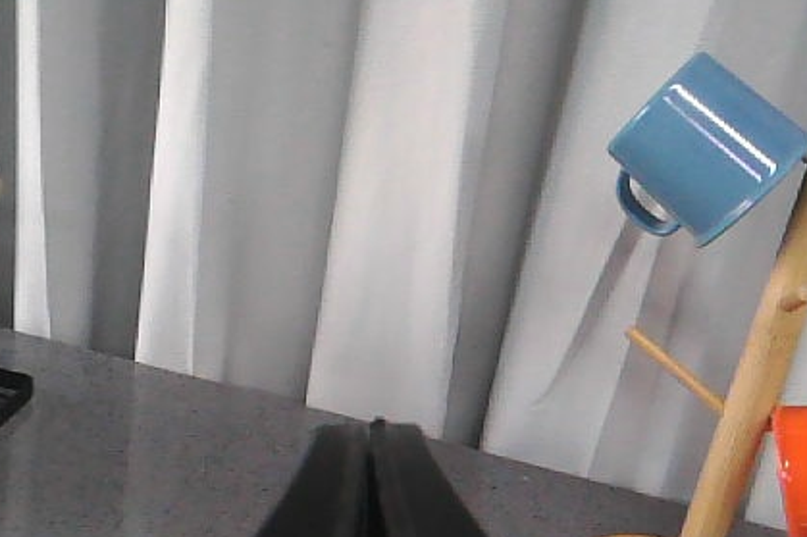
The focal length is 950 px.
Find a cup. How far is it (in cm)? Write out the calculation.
Location: (705, 147)
Edges: (648, 102), (751, 204)
Size in the image = √((751 − 648)² + (204 − 102)²) = 145 px
True size ≈ 6.5 cm
Distance = focal length × true size ÷ size in the image = 950 × 6.5 ÷ 145 = 42.6 cm
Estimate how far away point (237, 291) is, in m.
0.70
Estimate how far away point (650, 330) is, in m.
0.62
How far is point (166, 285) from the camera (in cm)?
69.1
